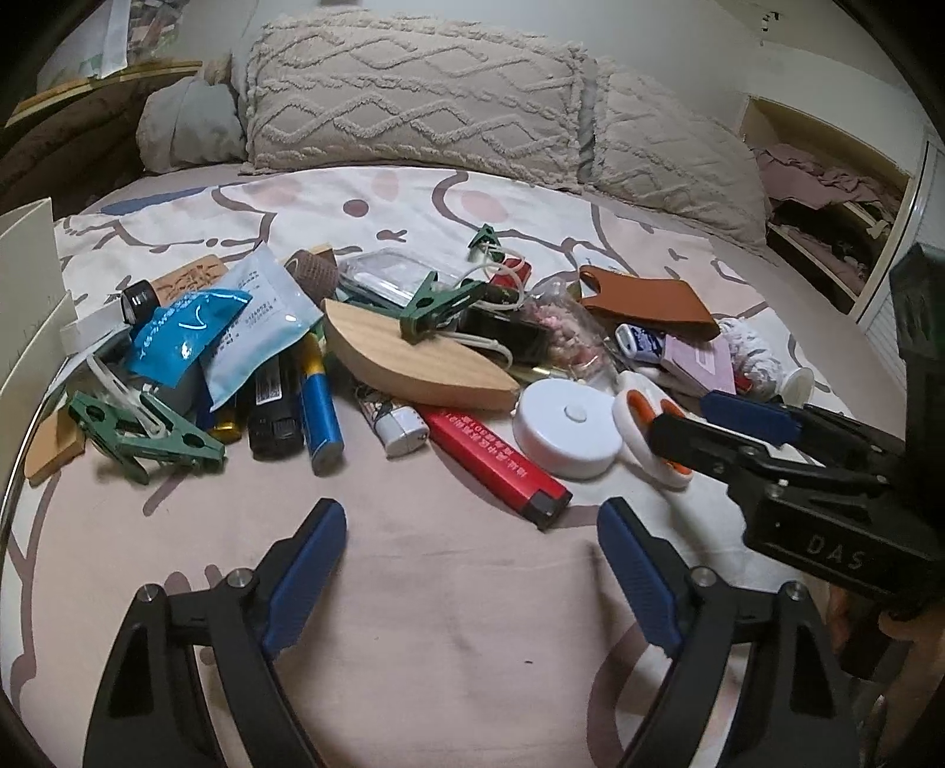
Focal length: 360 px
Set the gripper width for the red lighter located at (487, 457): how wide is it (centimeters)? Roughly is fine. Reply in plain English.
2 centimetres wide.
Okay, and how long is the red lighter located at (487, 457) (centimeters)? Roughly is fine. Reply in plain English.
Roughly 7 centimetres at its longest.
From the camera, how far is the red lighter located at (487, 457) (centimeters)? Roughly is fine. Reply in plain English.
14 centimetres from the camera.
